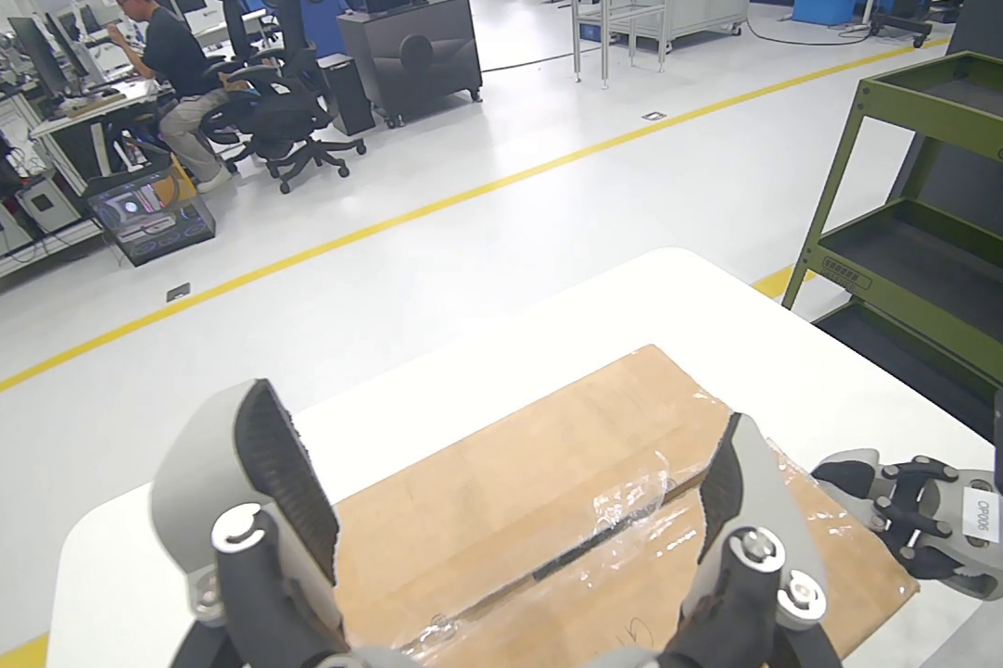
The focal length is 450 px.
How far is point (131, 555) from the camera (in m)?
0.503
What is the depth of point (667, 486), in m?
0.291
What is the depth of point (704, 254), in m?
1.780
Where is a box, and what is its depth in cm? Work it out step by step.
Position in the image: (830, 8)
Endpoints: (795, 4), (853, 11)
Size in pixels = √((853 - 795)² + (11 - 4)²) = 58 px
Actual size ≈ 51.8 cm
Depth = focal length · actual size / size in pixels = 450 · 51.8 / 58 = 401.9 cm
